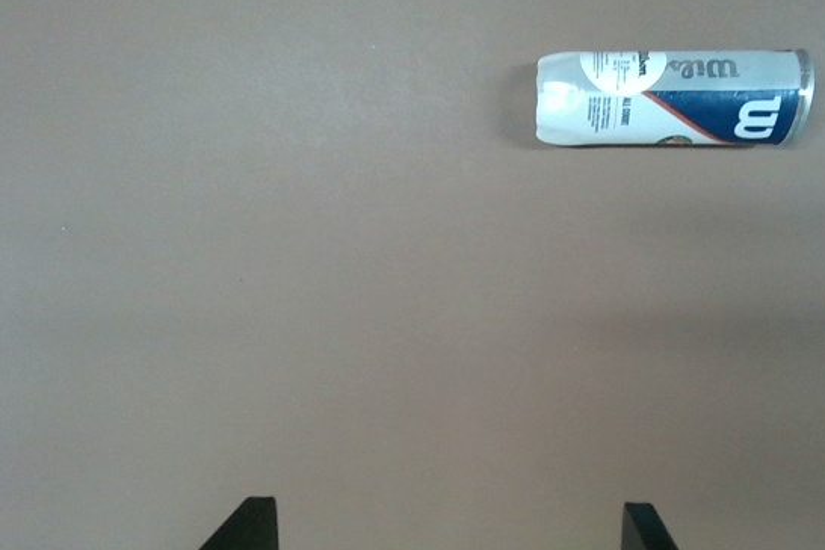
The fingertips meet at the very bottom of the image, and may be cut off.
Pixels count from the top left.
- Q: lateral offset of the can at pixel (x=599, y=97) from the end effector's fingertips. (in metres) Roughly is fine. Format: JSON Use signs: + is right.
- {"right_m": 0.10}
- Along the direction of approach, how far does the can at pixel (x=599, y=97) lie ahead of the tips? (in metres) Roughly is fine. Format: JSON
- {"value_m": 0.33}
